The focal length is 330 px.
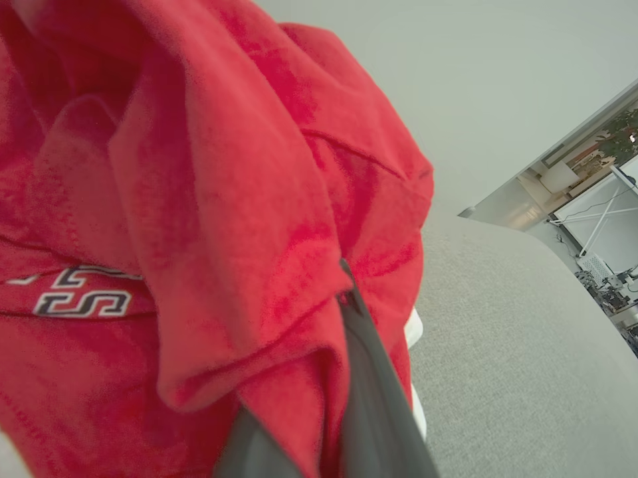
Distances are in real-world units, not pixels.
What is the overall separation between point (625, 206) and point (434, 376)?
3.410 metres

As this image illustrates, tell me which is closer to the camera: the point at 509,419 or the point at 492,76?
the point at 509,419

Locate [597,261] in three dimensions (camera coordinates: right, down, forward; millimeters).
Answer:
(2090, 173, 2425)

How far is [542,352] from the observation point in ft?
1.131

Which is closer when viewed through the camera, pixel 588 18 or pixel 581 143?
pixel 588 18

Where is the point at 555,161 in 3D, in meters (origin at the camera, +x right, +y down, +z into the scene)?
(2.572, -0.840, 3.527)

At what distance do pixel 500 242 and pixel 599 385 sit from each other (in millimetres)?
226

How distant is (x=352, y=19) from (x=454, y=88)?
267 mm

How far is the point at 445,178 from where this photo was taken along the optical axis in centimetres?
84.6

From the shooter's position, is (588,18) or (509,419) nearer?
(509,419)

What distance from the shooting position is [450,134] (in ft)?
2.330

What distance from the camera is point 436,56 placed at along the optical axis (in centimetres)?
53.5

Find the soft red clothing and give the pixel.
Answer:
(153,198)

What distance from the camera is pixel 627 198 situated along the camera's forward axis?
8.523 ft

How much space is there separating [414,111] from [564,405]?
0.514 meters

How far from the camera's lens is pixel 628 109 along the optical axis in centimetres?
302.8

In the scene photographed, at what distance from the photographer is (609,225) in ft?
8.779

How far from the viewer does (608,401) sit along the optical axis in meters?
0.368
